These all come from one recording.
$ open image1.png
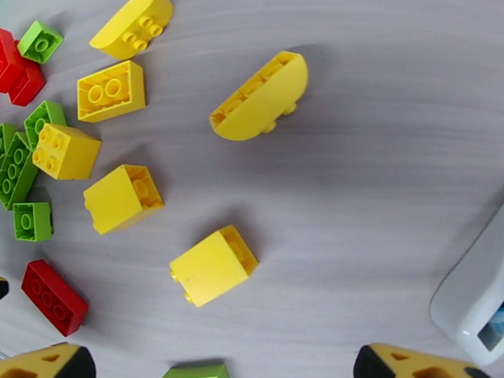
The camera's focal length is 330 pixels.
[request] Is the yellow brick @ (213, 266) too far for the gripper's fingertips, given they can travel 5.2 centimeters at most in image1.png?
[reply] Yes.
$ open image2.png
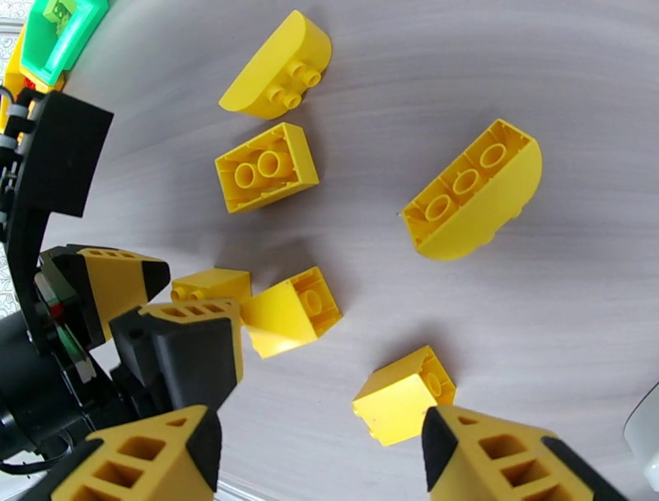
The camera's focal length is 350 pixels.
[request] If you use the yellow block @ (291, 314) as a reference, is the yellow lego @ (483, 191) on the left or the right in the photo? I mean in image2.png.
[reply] Right.
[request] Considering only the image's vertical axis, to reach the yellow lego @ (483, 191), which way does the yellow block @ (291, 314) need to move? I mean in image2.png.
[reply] Up.
